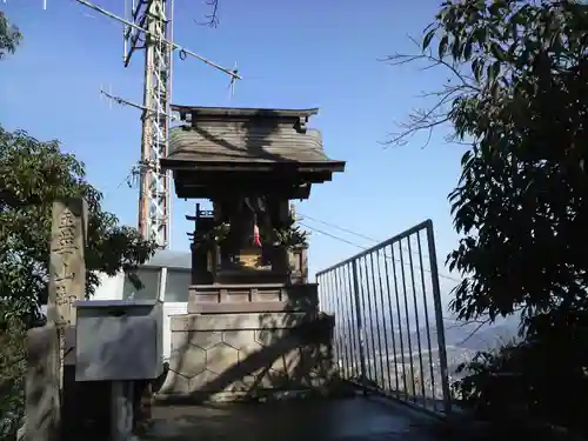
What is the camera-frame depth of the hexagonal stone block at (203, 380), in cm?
618.8
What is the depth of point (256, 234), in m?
8.09
